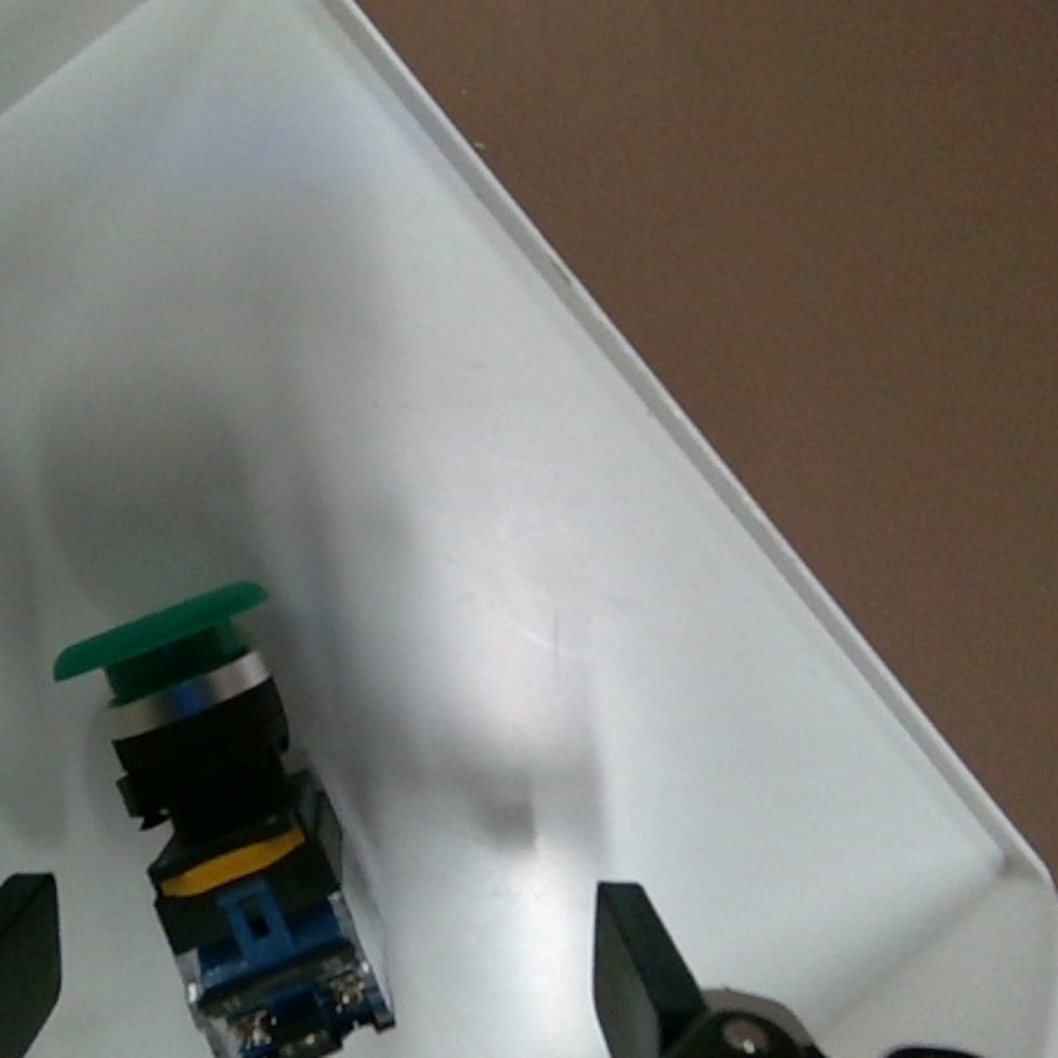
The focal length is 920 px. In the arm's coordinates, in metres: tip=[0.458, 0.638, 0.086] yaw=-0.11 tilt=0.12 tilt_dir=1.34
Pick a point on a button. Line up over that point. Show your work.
Button: at (211, 801)
Where the gripper would land: (335, 903)
Offset right in the image ≈ -0.020 m
Offset up in the image ≈ 0.022 m
Image right, in the arm's axes = (cos(yaw), sin(yaw)) = (cos(-0.11), sin(-0.11)) = (0.994, -0.110)
Image up, in the arm's axes = (-sin(yaw), cos(yaw)) = (0.110, 0.994)
Move = offset right × image right + offset up × image up = -0.020 × (0.994, -0.110) + 0.022 × (0.110, 0.994) = (-0.017, 0.024) m
New position = tip + move = (0.458, 0.638) + (-0.017, 0.024) = (0.441, 0.662) m
Distance to move = √((-0.017)² + 0.024²) = 0.029 m
Lined up to begin with (within 0.02 m)? 0.029 ≥ 0.02, so no
